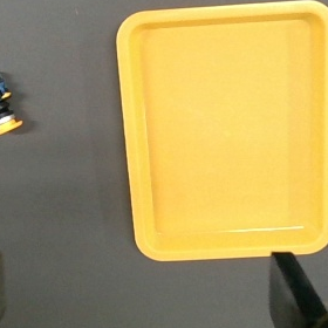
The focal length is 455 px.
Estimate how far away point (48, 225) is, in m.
0.647
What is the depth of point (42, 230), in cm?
64.9
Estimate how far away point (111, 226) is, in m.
0.643
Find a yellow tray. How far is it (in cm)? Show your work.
Pixel: (232, 128)
Edge pixels: (224, 6), (240, 257)
Apparent span = √((240 - 224)² + (257 - 6)²) = 252 px
True span ≈ 33.4 cm
Distance from the camera = focal length · true span / apparent span = 455 · 33.4 / 252 = 60.3 cm
